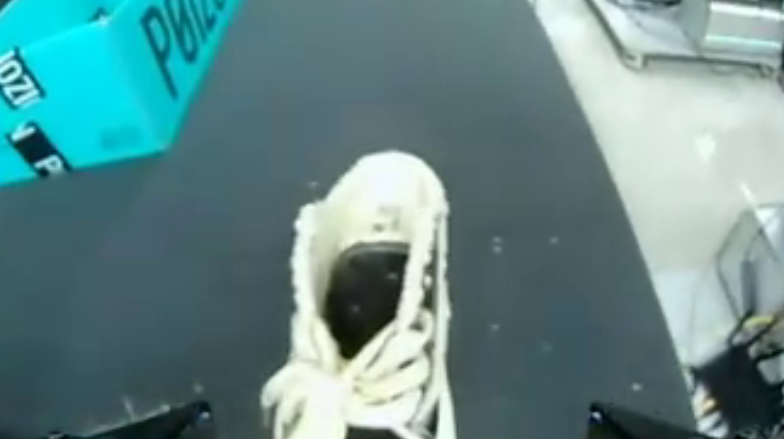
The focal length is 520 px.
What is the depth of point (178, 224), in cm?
40.5
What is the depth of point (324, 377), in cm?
22.5
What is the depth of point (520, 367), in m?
0.31
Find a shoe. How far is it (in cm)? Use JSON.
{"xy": [360, 403], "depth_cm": 22.6}
